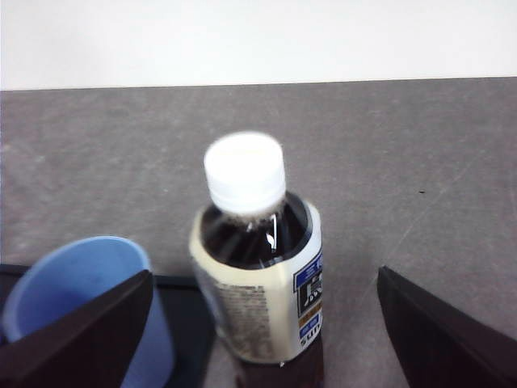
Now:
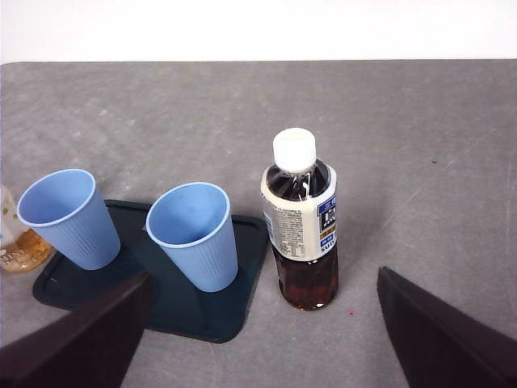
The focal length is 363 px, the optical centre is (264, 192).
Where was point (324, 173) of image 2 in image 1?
[301, 215]
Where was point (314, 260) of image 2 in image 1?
[290, 359]
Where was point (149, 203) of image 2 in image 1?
hidden
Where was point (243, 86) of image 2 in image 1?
[185, 113]
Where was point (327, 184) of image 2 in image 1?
[308, 234]
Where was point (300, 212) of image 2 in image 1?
[262, 289]
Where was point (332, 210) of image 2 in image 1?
[317, 278]
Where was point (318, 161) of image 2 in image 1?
[289, 194]
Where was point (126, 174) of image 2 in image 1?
[23, 226]
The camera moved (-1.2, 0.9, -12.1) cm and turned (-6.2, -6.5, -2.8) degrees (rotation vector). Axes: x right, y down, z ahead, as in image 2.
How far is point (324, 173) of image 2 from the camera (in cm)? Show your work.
In image 1: (301, 215)
Lens distortion: small
Corrected for the turn = (301, 215) rotated by (6.2, 6.5, 2.8) degrees = (343, 179)
Shift in x = 343 - 324 = 19 px
Pixels from centre = 343 - 264 = 79 px
Depth = (focal length * move right - pixels from centre * move ahead) / shift = (363 * (-1.2) - 79 * (-12.1)) / 19 = (-435.6 - (-955.9)) / 19 = 520.3 / 19 = 27.4 cm
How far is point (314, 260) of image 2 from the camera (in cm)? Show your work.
In image 1: (290, 359)
Lens distortion: small
Corrected for the turn = (290, 359) rotated by (6.2, 6.5, 2.8) degrees = (323, 317)
Shift in y = 317 - 260 = 57 px
Pixels from centre = 317 - 192 = 125 px
Depth = (focal length * move down - pixels from centre * move ahead) / shift = (363 * 0.9 - 125 * (-12.1)) / 57 = (326.7 - (-1512.5)) / 57 = 1839.2 / 57 = 32.3 cm
